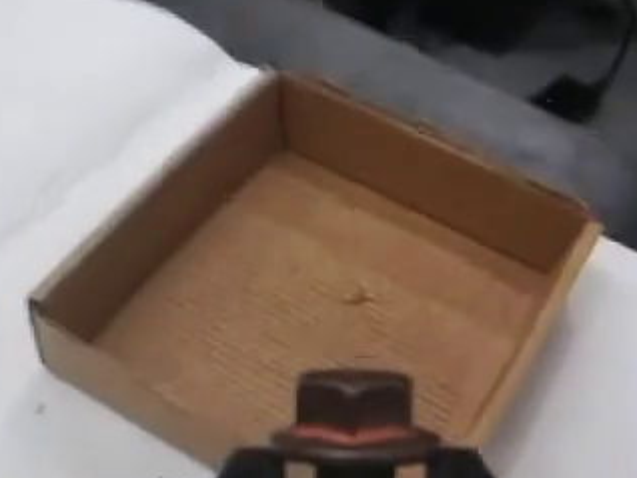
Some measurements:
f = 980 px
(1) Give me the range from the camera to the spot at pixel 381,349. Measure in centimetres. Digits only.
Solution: 37.2
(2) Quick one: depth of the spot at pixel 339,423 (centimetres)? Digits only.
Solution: 11.5
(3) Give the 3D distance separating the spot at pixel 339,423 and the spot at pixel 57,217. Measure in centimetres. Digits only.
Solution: 30.7
